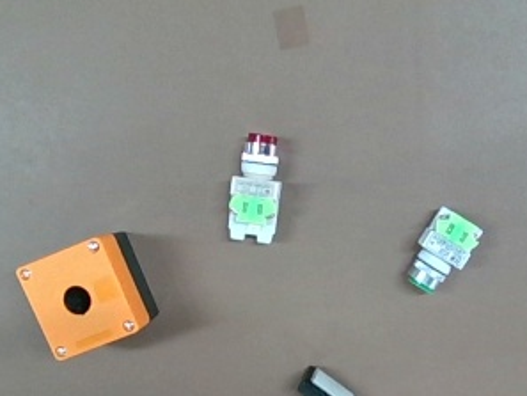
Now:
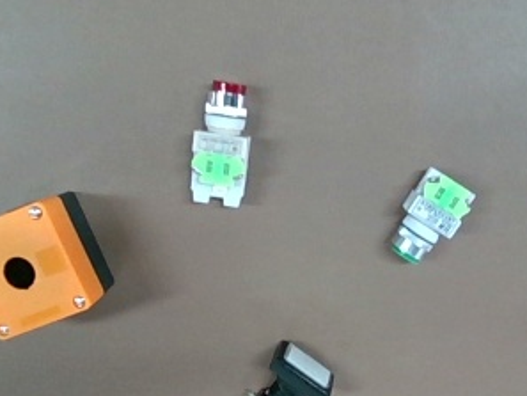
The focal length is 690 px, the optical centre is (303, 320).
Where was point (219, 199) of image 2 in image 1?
[253, 237]
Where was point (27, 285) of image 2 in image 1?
[83, 310]
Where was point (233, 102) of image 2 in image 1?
[266, 151]
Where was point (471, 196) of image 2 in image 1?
[479, 231]
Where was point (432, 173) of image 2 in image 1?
[443, 211]
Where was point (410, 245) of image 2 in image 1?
[425, 276]
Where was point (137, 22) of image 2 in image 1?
[184, 85]
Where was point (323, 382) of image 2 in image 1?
out of view
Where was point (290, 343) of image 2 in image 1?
[316, 368]
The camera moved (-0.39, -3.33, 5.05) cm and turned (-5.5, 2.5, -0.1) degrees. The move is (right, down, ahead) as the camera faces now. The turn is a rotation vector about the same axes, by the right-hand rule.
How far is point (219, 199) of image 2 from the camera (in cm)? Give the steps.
In image 1: (253, 237)
Lens distortion: small
Corrected for the turn = (253, 237) rotated by (5.5, -2.5, 0.1) degrees = (222, 168)
Parallax in y = 168 - 199 = -31 px
Pixels from centre = 168 - 320 = -152 px
Depth = (focal length × move down - pixels from centre × move ahead) / parallax = (690 × (-3.33) - (-152) × 5.05) / (-31) = (-2297.7 - (-767.6)) / (-31) = -1530.1 / (-31) = 49.4 cm
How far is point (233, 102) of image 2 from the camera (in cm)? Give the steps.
In image 1: (266, 151)
Lens distortion: small
Corrected for the turn = (266, 151) rotated by (5.5, -2.5, 0.1) degrees = (235, 78)
Parallax in y = 78 - 102 = -24 px
Pixels from centre = 78 - 320 = -242 px
Depth = (focal length × move down - pixels from centre × move ahead) / parallax = (690 × (-3.33) - (-242) × 5.05) / (-24) = (-2297.7 - (-1222.1)) / (-24) = -1075.6 / (-24) = 44.8 cm
